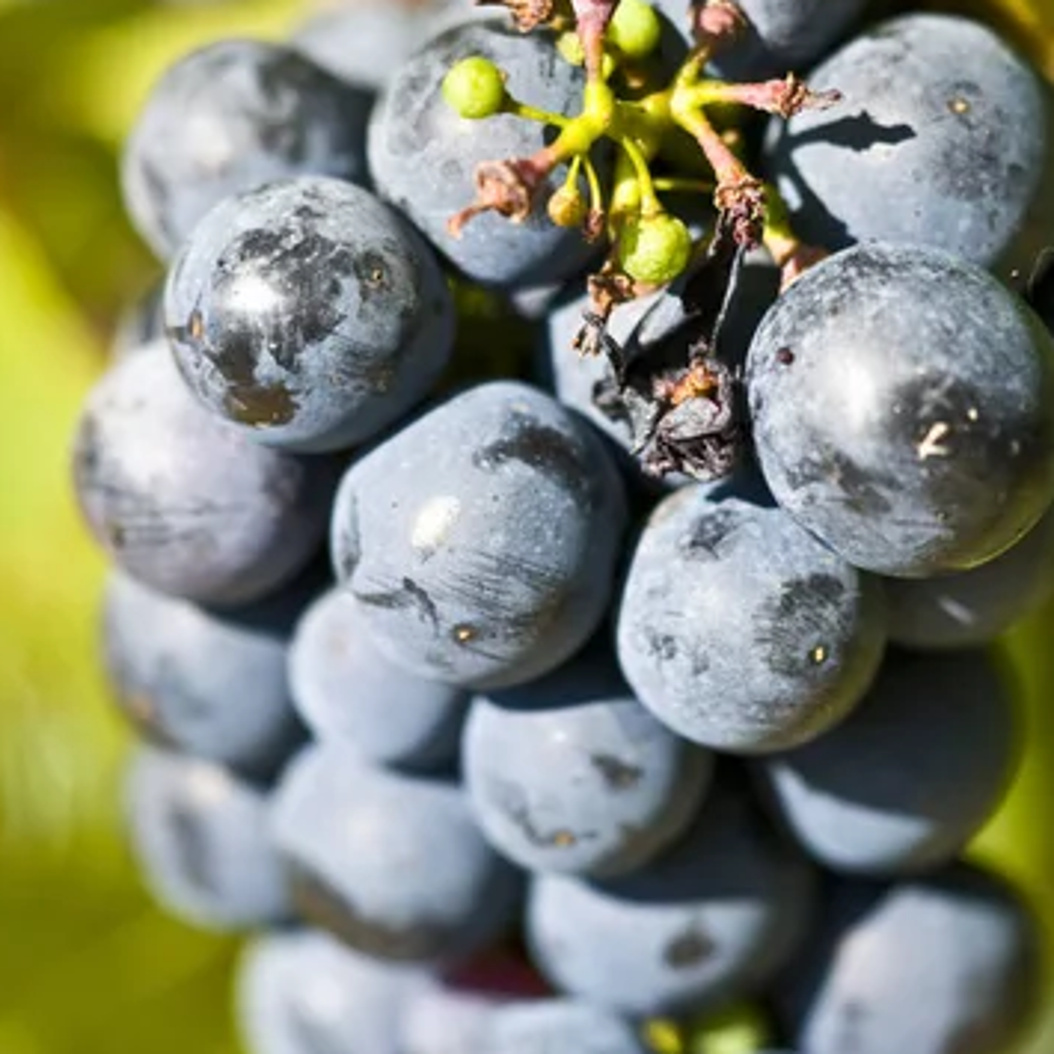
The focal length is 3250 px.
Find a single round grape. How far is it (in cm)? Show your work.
Position in the image: (910, 411)
Endpoints: (800, 277), (1013, 541)
Size in the image = √((1013 - 800)² + (541 - 277)²) = 339 px
Real size ≈ 1.4 cm
Distance = focal length × real size / size in the image = 3250 × 1.4 / 339 = 13.4 cm
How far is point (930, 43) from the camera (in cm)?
15.1
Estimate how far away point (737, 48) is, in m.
0.15
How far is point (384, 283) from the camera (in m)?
0.15
